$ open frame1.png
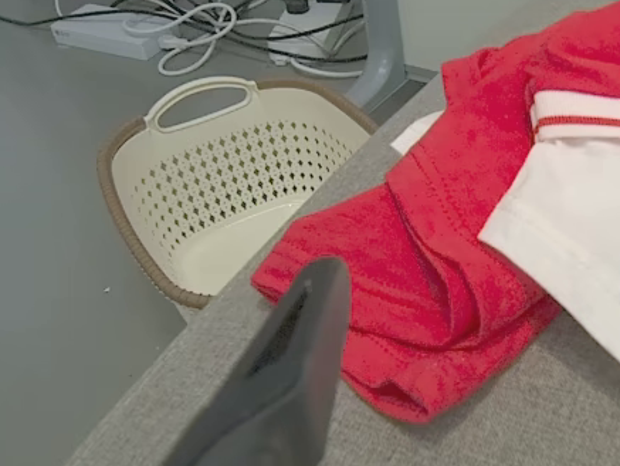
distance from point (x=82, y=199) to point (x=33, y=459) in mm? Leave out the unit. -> 371
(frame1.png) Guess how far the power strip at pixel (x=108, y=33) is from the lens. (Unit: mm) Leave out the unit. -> 1251
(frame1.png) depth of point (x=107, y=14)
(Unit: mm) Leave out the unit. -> 1292
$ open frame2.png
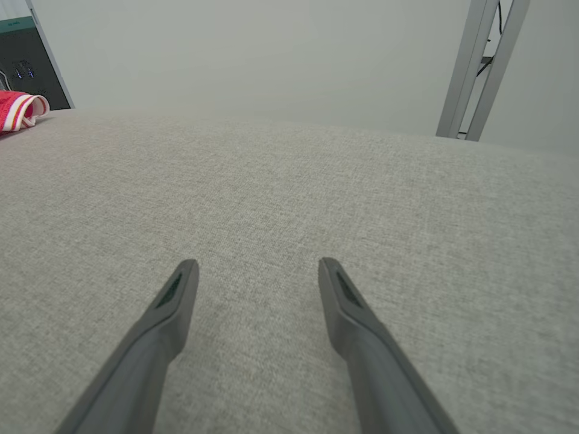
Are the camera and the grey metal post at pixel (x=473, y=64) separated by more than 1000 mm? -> No.
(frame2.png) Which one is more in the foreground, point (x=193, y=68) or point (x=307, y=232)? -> point (x=307, y=232)
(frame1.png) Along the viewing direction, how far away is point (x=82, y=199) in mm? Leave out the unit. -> 978
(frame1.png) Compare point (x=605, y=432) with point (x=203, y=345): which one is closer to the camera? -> point (x=605, y=432)
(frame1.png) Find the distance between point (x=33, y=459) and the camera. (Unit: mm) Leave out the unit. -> 700
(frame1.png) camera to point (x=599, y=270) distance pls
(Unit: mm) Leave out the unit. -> 177
